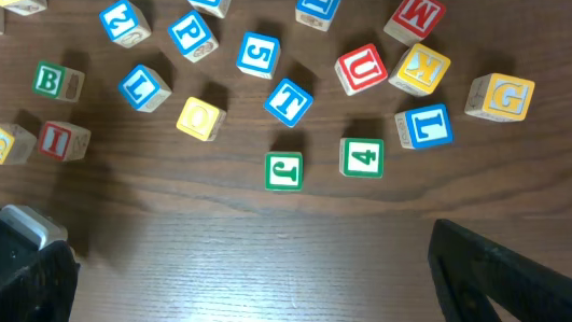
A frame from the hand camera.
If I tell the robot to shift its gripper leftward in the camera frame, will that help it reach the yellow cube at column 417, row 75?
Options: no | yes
no
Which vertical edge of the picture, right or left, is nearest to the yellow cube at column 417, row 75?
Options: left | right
right
